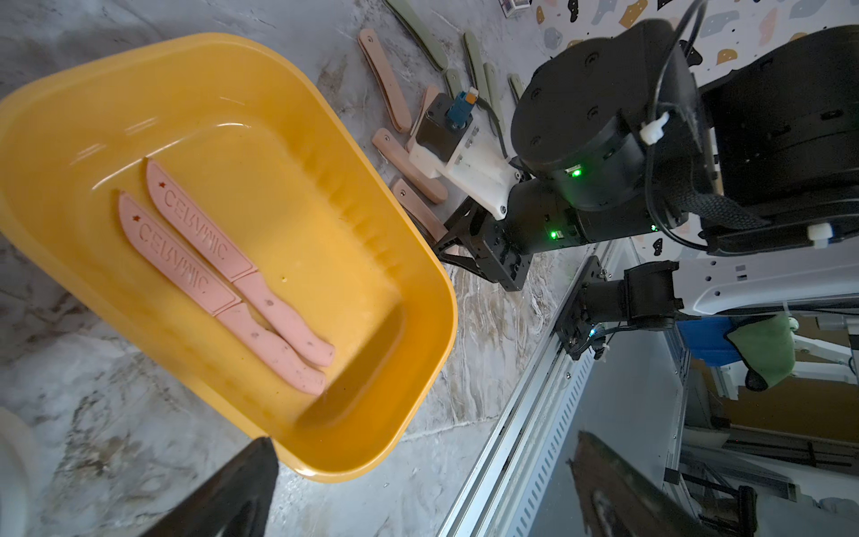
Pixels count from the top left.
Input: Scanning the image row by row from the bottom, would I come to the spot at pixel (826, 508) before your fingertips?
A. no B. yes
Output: B
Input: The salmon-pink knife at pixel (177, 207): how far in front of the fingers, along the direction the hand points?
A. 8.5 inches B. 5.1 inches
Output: B
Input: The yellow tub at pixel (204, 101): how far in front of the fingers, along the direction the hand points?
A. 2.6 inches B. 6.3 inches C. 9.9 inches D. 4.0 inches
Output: B
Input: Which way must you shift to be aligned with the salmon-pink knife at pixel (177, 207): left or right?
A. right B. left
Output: B
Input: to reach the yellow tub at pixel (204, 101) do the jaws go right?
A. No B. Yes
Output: A
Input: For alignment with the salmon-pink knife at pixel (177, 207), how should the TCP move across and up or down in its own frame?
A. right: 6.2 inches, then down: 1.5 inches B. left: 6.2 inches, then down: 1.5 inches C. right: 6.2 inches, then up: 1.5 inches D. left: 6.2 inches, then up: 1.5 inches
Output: D
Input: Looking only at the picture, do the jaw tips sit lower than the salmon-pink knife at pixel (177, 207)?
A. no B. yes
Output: B
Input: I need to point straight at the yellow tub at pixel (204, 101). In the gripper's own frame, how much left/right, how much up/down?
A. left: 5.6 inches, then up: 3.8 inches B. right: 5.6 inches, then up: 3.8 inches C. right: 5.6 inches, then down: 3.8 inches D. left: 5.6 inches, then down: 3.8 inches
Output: A
